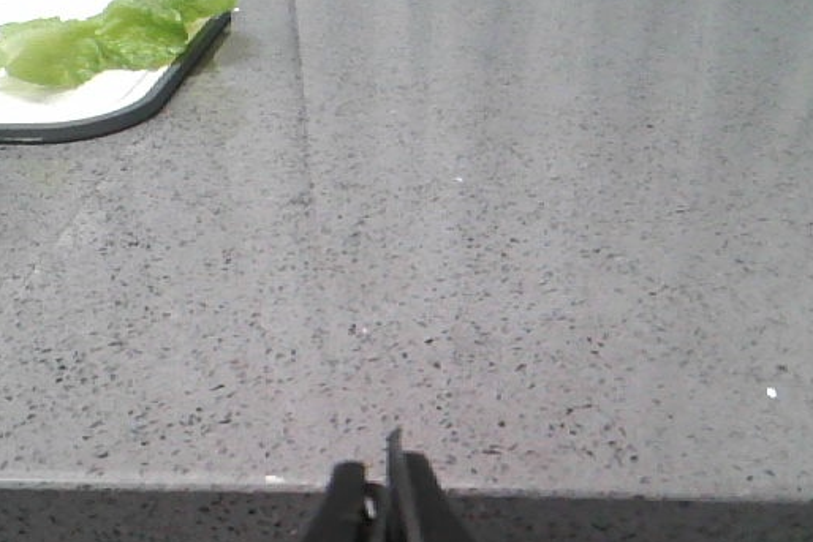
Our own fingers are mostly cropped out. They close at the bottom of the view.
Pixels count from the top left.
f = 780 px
Which direction and how far sideways to align the fingertips with the lettuce at (x=143, y=30)? A rough figure will do. 5 inches to the left
Estimate how much forward motion is left before the fingertips draw level with the lettuce at (x=143, y=30). A rough figure will do. ~14 inches
To aim at the lettuce at (x=143, y=30), must I shift up or down in what my camera sees? Up
